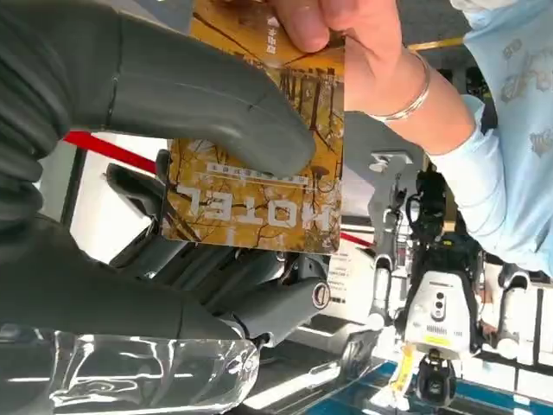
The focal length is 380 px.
Question: depth of point x=449, y=226
Answer in metres. Answer in a sentence.
Answer: The distance from the camera to point x=449, y=226 is 1.80 m.

Question: Does point x=392, y=234 appear closer to the camera than point x=435, y=309 in this picture? Write 1 for yes and 0 for no.
Answer: 0

Question: What distance separates point x=231, y=190 from the camera (metres)? Answer in a sentence.
Answer: Point x=231, y=190 has a depth from the camera of 0.11 m.

Question: Compared with point x=519, y=220, is point x=429, y=222 farther from the camera? Write 1 for yes and 0 for no.
Answer: 1

Question: Please give distance of point x=519, y=220 from point x=429, y=222. Answer in metres. Answer in a sentence.
Answer: The vector from point x=519, y=220 to point x=429, y=222 has a length of 1.29 m.

Question: Point x=421, y=285 — depth (metres)? Answer in a sentence.
Answer: Relative to the camera, point x=421, y=285 sits at a depth of 1.68 m.

Question: need distance point x=435, y=309 to point x=392, y=234
Answer in metres. Answer in a sentence.
Answer: A straight line from point x=435, y=309 to point x=392, y=234 would be 0.43 m long.

Question: Could you work out the distance between point x=421, y=285 and point x=449, y=226 (metres)? Answer in a sentence.
Answer: The real-world distance between point x=421, y=285 and point x=449, y=226 is approximately 0.35 m.

